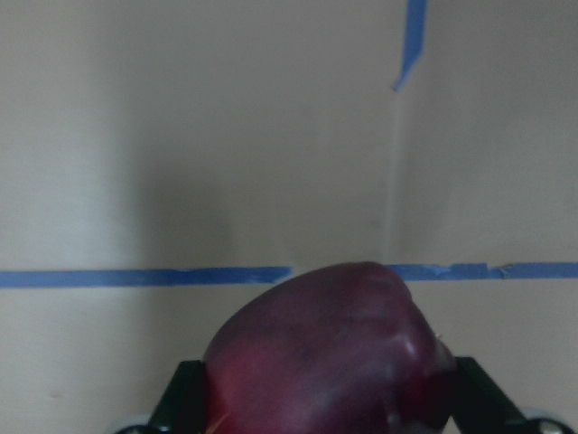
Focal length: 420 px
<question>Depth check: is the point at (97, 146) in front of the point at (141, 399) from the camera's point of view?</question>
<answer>Yes.</answer>
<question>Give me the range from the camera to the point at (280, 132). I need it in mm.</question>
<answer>Around 213 millimeters.</answer>
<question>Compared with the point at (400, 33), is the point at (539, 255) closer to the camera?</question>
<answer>No.</answer>
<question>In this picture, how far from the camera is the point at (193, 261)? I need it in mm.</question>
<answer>Around 227 millimeters.</answer>
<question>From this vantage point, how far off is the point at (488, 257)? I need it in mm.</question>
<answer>Around 235 millimeters.</answer>
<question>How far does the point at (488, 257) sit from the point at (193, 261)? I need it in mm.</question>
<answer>Around 164 millimeters.</answer>
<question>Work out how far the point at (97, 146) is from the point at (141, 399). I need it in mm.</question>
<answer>Around 147 millimeters.</answer>
